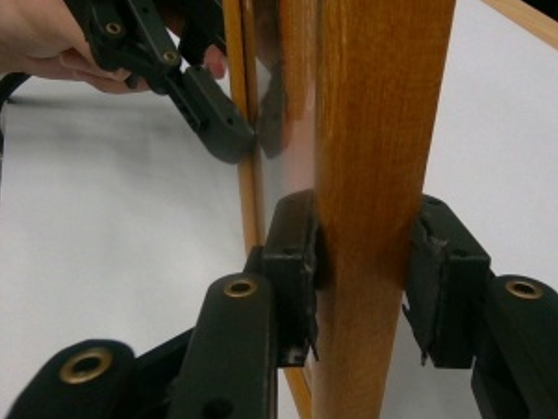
Q: What's the distance from my viewpoint to pixel (171, 141)?
a) 102.9 cm
b) 56.5 cm
c) 17.0 cm
d) 31.0 cm
A: d) 31.0 cm
Q: Range to pixel (154, 123)?
a) 15.6 cm
b) 7.5 cm
c) 32.4 cm
d) 67.4 cm
A: c) 32.4 cm
Q: Which has more distance from the camera: pixel (162, 210) or pixel (323, 323)?
a) pixel (323, 323)
b) pixel (162, 210)
A: b) pixel (162, 210)
Q: What's the range from the camera to pixel (369, 304)?
a) 18.2 cm
b) 35.8 cm
c) 70.2 cm
d) 9.3 cm
A: d) 9.3 cm
Q: Farther one, pixel (52, 301) or pixel (445, 112)?
a) pixel (445, 112)
b) pixel (52, 301)
A: a) pixel (445, 112)
Q: Pixel (369, 304) to pixel (154, 123), how far?
a) 27.4 cm
b) 55.7 cm
A: a) 27.4 cm
